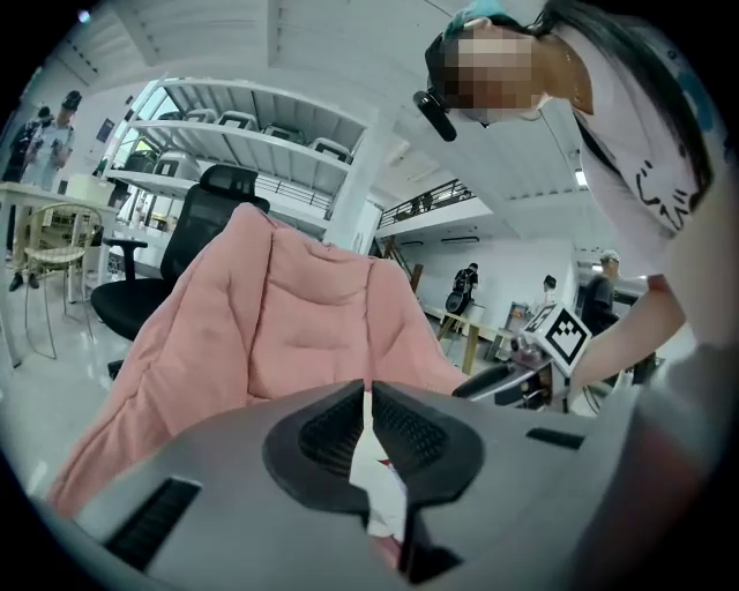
(1) i need the depth for point (281, 329)
Solution: Maybe 41.0 cm.
(2) Quick check: how far is point (320, 328) from point (401, 348)?
Solution: Around 24.6 cm, point to point.
(3) Depth estimate for point (263, 146), please.
Solution: Roughly 83.3 cm.
(4) I wonder if point (320, 328) is further away from the camera than point (393, 264).
Solution: no
(5) I'd like the distance from the camera to point (410, 345).
Solution: 48.2 cm or so.
